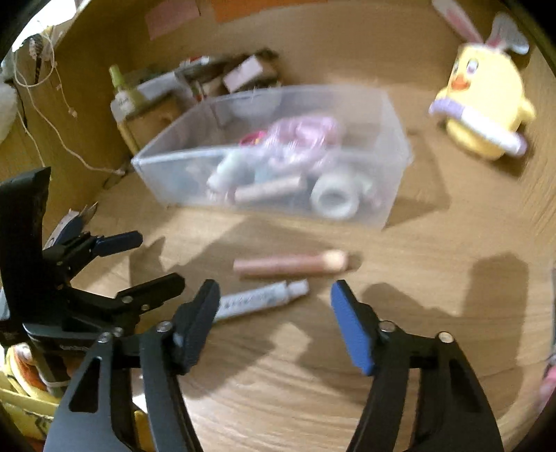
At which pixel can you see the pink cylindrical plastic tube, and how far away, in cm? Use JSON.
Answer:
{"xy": [290, 264], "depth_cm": 15.6}

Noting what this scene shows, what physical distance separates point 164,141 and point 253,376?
264 millimetres

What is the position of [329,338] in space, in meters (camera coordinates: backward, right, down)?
(-0.127, 0.037, 0.071)

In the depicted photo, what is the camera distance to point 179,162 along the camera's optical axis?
17.5 centimetres

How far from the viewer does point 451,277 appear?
125 mm

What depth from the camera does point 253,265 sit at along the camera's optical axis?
16.2 cm

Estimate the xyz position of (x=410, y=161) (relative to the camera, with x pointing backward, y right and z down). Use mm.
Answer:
(-109, 85, -43)

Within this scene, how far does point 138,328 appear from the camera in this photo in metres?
0.154

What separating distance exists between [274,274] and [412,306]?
10.7 cm

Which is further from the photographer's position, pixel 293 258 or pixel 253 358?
pixel 293 258

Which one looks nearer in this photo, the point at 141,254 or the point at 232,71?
the point at 141,254

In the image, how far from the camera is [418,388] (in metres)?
0.087

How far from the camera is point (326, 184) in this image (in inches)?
5.87

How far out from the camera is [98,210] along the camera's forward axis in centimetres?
31.2

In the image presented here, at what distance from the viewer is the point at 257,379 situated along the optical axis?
0.118 meters

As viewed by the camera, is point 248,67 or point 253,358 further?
point 248,67

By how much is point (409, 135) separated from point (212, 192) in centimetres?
28.7

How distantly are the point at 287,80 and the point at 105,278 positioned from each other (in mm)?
439
